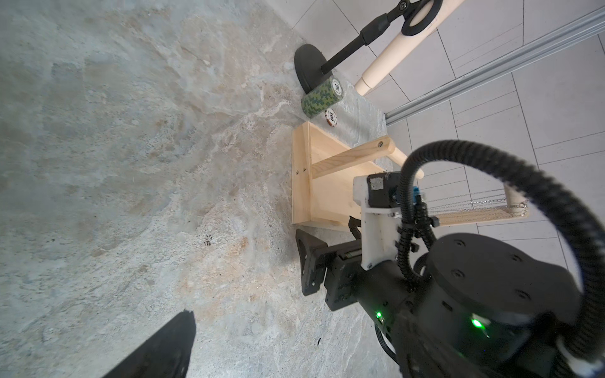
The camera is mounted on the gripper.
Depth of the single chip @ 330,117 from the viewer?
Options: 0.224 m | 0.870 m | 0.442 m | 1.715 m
0.442 m
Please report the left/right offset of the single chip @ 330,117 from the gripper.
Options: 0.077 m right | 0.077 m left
0.077 m right
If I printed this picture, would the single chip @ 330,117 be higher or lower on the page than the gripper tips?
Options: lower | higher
higher
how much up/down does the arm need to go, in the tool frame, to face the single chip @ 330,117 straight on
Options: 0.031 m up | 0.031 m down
0.031 m up
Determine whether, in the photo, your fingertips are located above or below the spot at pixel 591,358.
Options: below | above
above
